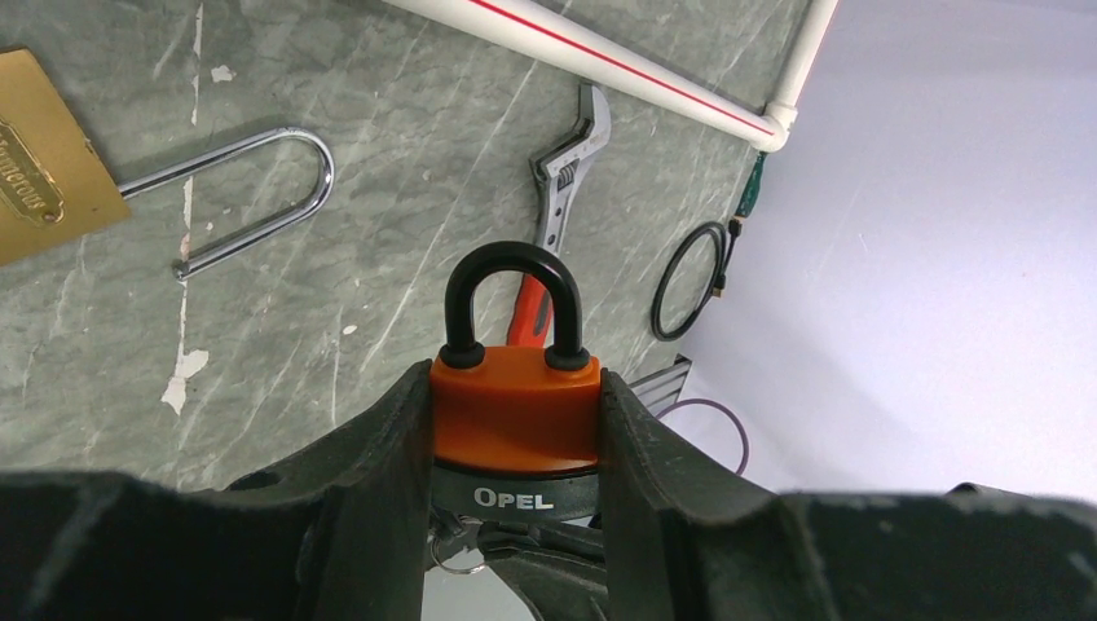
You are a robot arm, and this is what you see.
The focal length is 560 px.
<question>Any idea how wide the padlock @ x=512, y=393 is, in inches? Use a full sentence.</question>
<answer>The padlock @ x=512, y=393 has a width of 1.6 in.</answer>
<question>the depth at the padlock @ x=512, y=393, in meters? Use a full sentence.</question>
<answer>The camera sees the padlock @ x=512, y=393 at a depth of 0.131 m.</answer>
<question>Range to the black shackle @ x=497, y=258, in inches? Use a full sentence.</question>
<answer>Along the camera's viewing axis, the black shackle @ x=497, y=258 is 4.9 in out.</answer>
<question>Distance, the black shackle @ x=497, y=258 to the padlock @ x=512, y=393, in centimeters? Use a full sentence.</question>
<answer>The black shackle @ x=497, y=258 and the padlock @ x=512, y=393 are 3.2 cm apart.</answer>
